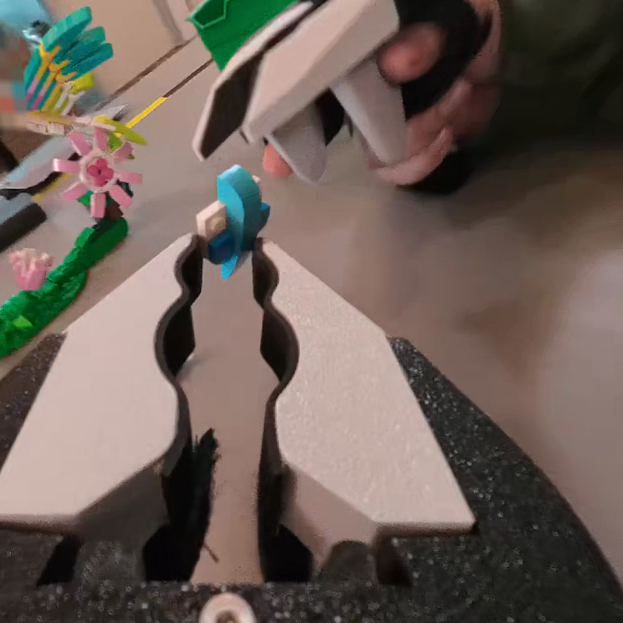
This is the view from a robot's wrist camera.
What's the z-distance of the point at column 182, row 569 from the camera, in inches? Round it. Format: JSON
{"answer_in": 6}
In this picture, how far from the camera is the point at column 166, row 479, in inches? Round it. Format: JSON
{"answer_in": 3}
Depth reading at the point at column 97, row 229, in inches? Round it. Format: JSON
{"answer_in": 13}
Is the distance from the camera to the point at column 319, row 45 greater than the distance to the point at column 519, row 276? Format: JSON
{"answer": false}
